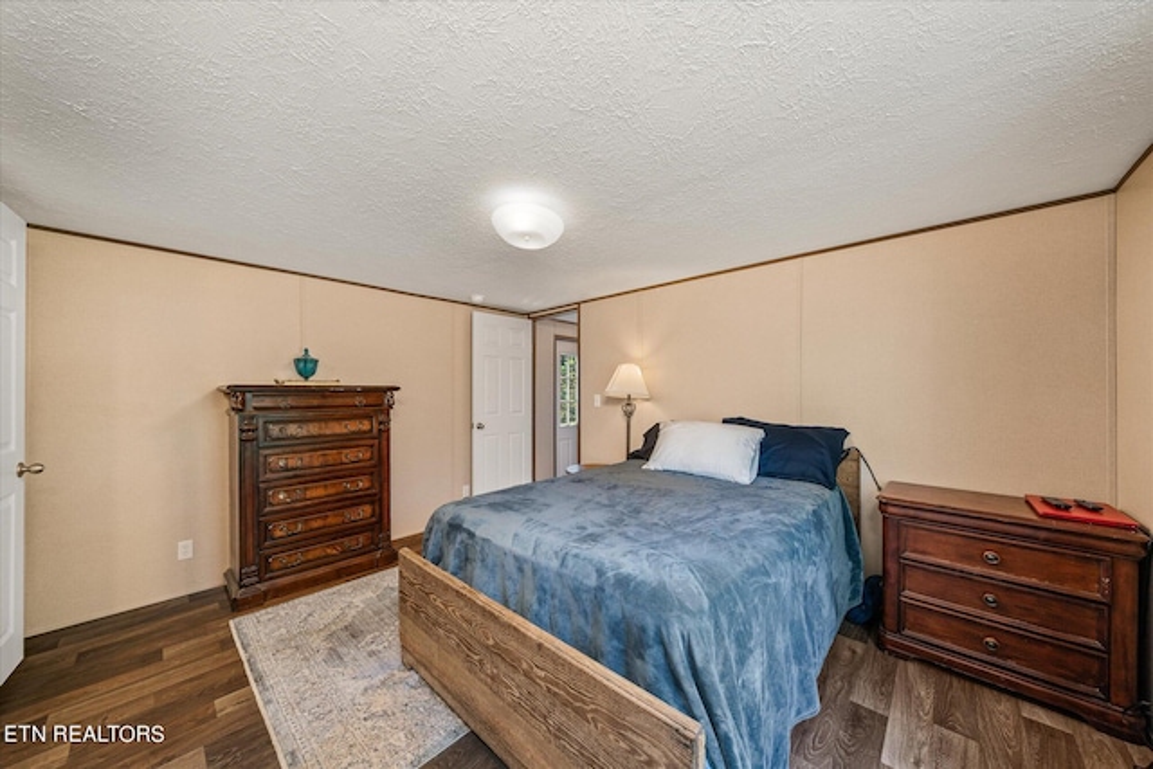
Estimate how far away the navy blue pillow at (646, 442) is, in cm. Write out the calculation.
Edge pixels: (659, 422), (632, 459)
Physical size ≈ 35.3 cm
Apparent size = √((659 - 632)² + (459 - 422)²) = 46 px
Focal length ≈ 420 px
Distance = focal length × physical size / apparent size = 420 × 35.3 / 46 = 322.3 cm
